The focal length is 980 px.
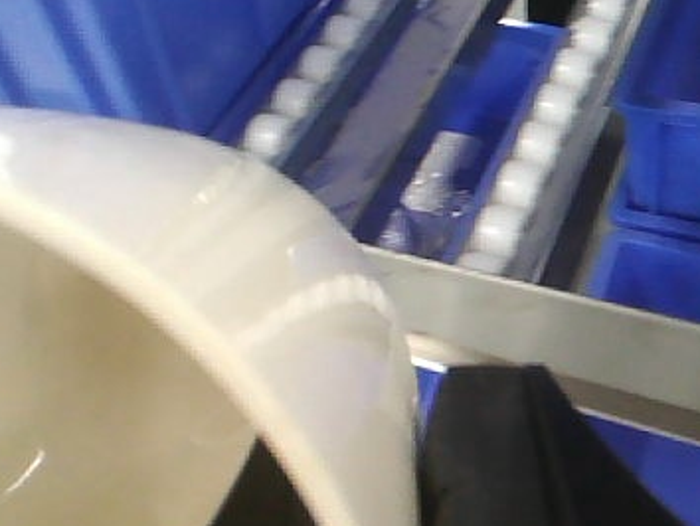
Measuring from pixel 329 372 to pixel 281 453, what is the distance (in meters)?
0.013

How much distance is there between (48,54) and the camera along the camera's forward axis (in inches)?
22.45

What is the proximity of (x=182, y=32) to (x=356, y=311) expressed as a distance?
0.522 meters

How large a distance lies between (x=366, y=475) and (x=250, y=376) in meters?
0.013

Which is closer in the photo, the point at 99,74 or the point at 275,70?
the point at 99,74

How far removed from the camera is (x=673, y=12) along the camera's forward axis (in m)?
1.074

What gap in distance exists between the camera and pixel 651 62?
102.0 centimetres

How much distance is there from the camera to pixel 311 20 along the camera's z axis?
752mm

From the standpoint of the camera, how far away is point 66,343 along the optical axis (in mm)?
169

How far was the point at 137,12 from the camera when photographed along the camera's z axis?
55.8 cm

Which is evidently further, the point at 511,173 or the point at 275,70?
the point at 275,70

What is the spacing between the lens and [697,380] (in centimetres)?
47.6

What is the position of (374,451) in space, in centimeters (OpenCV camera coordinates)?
(0.2, 1.7, 9.1)

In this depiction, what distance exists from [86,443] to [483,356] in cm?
36.3

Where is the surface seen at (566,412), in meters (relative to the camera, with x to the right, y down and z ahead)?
(0.023, 0.016, 0.103)

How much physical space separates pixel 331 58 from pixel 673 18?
56.8 centimetres

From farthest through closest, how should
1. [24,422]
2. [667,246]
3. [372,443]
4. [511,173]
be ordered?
[667,246] > [511,173] > [24,422] > [372,443]

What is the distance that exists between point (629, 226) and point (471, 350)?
0.560 meters

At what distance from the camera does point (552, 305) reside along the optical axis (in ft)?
1.625

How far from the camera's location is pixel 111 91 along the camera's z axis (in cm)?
58.7

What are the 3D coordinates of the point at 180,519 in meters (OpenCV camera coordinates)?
(-0.027, 0.042, 0.169)

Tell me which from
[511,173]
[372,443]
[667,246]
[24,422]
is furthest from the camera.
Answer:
[667,246]

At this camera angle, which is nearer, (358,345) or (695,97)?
(358,345)
